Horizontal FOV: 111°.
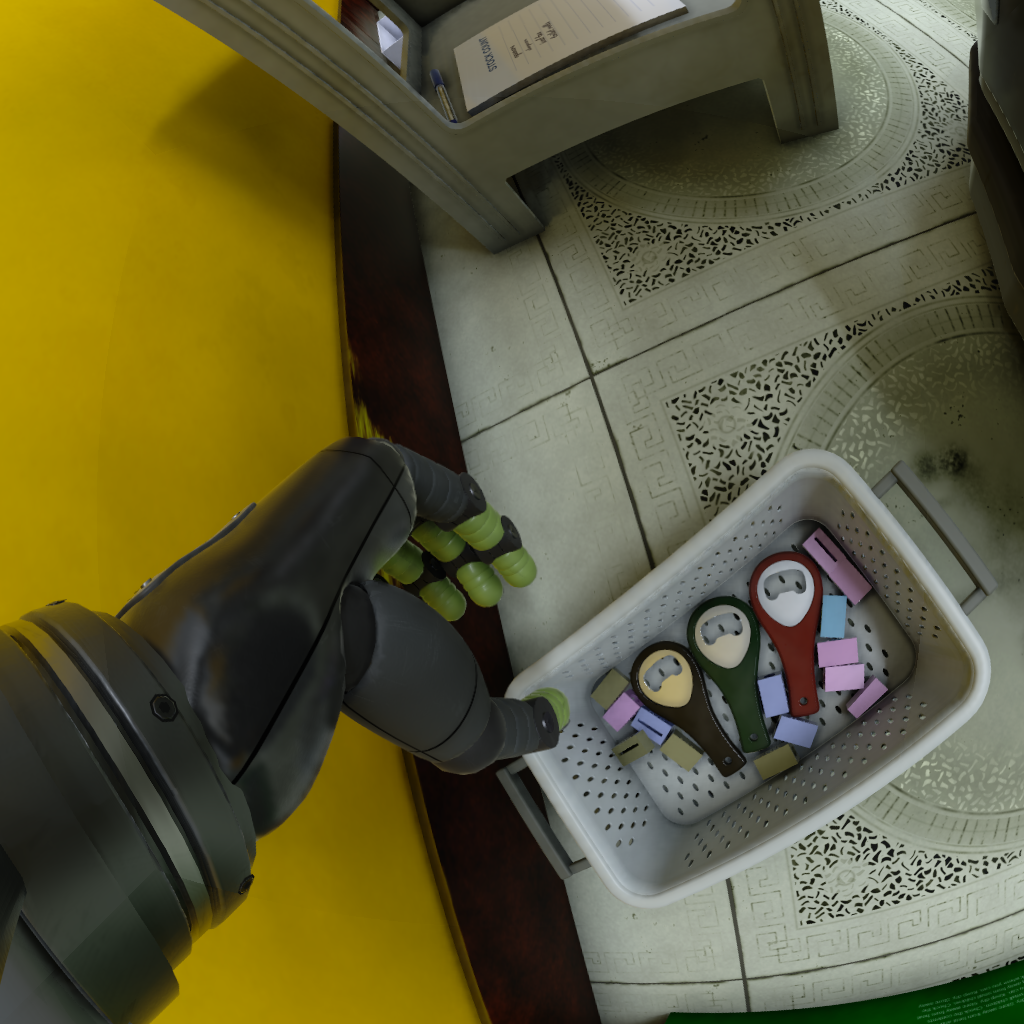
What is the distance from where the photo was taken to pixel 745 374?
346 mm

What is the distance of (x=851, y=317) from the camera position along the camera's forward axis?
0.31m

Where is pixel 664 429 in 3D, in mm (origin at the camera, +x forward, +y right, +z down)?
(374, 112, -61)

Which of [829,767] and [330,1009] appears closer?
[330,1009]

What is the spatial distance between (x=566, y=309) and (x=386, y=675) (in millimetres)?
404

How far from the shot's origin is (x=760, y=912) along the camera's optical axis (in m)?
0.27

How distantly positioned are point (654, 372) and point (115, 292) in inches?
14.49

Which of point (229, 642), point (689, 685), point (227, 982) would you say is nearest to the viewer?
point (229, 642)

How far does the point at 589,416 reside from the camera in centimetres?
40.8

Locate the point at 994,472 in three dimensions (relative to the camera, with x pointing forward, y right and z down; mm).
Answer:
(243, 315, -26)

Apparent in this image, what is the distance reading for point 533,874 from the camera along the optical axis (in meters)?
0.33

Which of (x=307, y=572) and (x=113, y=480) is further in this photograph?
(x=113, y=480)

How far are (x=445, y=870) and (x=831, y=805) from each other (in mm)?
221

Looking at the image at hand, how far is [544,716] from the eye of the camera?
150mm

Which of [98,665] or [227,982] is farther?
[227,982]

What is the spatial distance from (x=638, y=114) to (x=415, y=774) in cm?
49.5

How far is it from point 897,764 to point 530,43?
1.943 feet

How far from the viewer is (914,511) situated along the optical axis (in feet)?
0.89

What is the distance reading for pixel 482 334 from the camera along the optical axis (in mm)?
479

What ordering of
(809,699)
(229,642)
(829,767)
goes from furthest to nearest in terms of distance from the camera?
(809,699) > (829,767) > (229,642)

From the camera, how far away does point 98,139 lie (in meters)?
0.21

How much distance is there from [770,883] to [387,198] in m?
0.74

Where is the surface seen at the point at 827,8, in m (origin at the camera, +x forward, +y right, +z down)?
(0.315, 0.349, -0.556)
